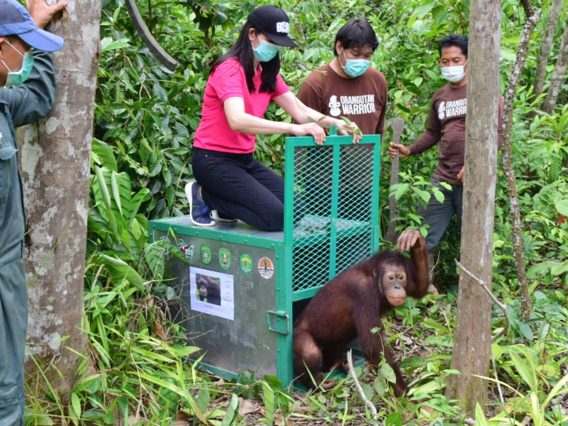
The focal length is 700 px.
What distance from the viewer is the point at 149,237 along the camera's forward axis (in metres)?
4.44

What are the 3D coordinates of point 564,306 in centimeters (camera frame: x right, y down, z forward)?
(190, 63, 484)

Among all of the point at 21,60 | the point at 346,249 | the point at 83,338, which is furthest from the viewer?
the point at 346,249

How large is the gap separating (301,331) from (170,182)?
148 centimetres

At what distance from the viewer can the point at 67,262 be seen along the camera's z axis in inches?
122

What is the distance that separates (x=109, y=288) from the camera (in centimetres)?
381

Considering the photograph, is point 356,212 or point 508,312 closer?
point 508,312

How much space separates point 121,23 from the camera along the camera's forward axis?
5134 mm

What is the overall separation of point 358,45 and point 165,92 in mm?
1415

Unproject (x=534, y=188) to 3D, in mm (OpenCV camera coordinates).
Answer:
(2366, -233, 6730)

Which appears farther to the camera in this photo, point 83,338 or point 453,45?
point 453,45

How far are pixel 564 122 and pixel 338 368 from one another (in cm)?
301

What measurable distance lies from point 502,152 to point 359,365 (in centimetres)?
152

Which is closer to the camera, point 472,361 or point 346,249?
point 472,361

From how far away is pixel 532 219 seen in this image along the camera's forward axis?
530 centimetres

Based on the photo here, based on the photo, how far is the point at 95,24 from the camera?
3.07m

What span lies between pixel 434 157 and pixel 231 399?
2.84 meters

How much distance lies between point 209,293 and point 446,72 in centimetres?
232

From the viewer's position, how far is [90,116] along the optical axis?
3.13 metres

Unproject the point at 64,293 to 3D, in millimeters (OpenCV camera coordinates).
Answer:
(-987, 361, 3109)

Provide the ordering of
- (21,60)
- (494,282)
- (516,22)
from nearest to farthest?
1. (21,60)
2. (494,282)
3. (516,22)

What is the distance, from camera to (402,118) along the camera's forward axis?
5403mm

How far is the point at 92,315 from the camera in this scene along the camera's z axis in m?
3.50
